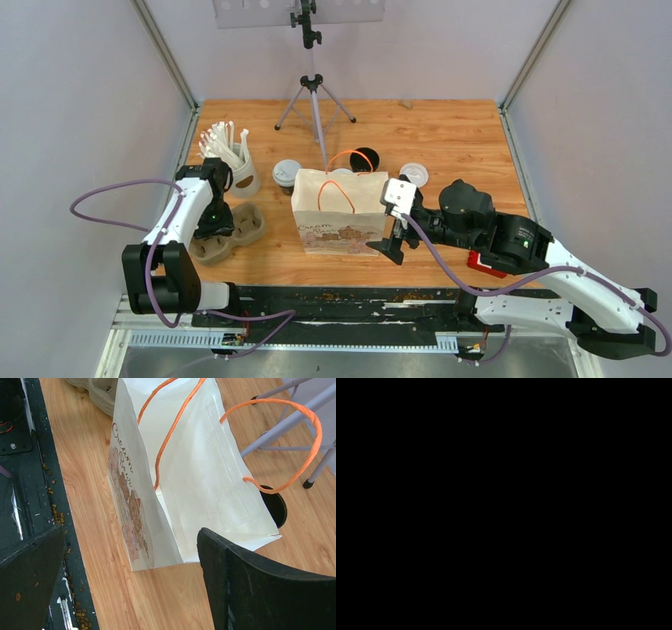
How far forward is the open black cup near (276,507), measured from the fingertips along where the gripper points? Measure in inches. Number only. 7.7
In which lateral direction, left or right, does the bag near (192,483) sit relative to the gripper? right
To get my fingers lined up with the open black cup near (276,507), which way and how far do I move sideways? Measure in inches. right: 10.9
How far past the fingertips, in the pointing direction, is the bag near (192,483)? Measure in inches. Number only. 6.9
